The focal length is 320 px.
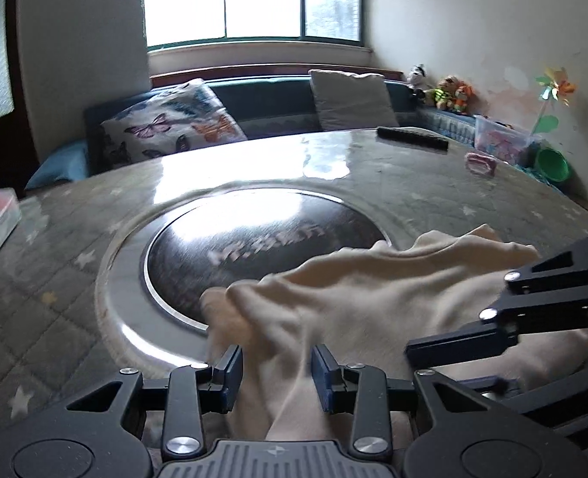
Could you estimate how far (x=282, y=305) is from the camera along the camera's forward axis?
0.195 meters

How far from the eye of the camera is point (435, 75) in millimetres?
2157

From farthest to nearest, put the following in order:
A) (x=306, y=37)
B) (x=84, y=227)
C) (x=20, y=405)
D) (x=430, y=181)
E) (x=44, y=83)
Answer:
(x=306, y=37)
(x=44, y=83)
(x=430, y=181)
(x=84, y=227)
(x=20, y=405)

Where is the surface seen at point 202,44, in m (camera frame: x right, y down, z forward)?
(-0.668, -1.525, 2.089)

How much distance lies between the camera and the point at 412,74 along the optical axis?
7.242 ft

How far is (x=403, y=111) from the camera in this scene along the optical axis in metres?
2.201

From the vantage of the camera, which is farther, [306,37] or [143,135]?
[306,37]

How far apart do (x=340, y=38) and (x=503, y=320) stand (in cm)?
320.7

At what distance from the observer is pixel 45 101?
129.6cm

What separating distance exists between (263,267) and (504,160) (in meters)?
1.918

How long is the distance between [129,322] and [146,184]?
10.71 inches

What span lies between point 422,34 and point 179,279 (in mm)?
2782

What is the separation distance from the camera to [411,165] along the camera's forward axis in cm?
50.2

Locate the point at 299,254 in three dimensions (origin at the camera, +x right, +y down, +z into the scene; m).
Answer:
(0.005, 0.014, 0.280)

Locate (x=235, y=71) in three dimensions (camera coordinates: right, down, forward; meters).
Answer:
(-0.393, -1.195, 2.038)

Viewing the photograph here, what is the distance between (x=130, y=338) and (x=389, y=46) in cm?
308.6

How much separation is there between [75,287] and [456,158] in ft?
2.123

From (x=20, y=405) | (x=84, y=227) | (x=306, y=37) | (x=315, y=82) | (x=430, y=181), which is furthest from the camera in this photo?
(x=306, y=37)

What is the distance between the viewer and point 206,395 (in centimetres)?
9.5

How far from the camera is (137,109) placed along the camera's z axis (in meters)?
1.364

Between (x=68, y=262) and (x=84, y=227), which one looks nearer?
(x=68, y=262)

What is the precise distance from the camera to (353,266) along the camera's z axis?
22.2 cm

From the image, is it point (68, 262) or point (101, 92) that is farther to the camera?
point (101, 92)
